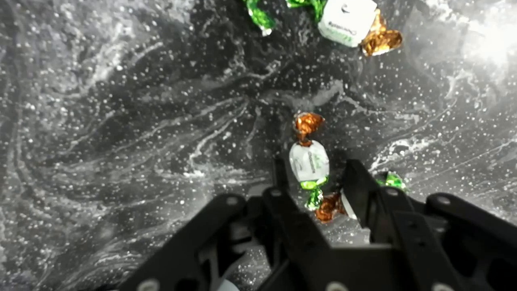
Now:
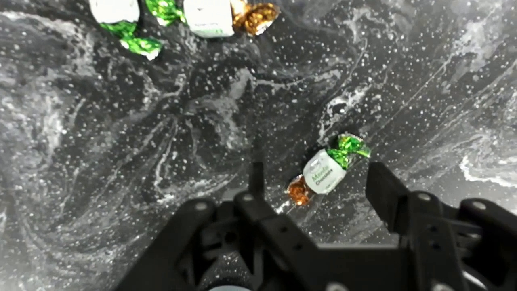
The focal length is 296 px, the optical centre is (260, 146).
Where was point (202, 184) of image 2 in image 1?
[238, 172]
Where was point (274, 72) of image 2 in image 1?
[364, 94]
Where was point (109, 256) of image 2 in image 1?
[100, 211]
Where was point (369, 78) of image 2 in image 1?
[439, 133]
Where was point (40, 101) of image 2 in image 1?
[109, 25]
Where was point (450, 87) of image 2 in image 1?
[495, 166]
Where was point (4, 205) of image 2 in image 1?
[1, 119]
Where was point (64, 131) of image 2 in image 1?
[120, 67]
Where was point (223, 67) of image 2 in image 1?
[321, 71]
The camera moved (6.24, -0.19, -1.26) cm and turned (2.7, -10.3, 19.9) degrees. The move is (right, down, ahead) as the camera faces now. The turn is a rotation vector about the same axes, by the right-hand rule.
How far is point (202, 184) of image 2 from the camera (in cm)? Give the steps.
In image 1: (238, 172)
Lens distortion: small
With the camera's turn undone = (238, 172) rotated by (-2.7, 10.3, -19.9) degrees = (303, 183)
Shift in x = 303 − 202 = 101 px
Pixels from centre = 303 − 260 = 43 px
Depth = (focal length × move right − pixels from centre × move ahead) / shift = (296 × 6.24 − 43 × (-1.26)) / 101 = (1847.04 − (-54.18)) / 101 = 1901.22 / 101 = 18.8 cm
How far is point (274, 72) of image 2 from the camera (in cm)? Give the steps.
In image 1: (364, 94)
Lens distortion: small
With the camera's turn undone = (364, 94) rotated by (-2.7, 10.3, -19.9) degrees = (402, 61)
Shift in x = 402 − 274 = 128 px
Pixels from centre = 402 − 260 = 142 px
Depth = (focal length × move right − pixels from centre × move ahead) / shift = (296 × 6.24 − 142 × (-1.26)) / 128 = (1847.04 − (-178.92)) / 128 = 2025.96 / 128 = 15.8 cm
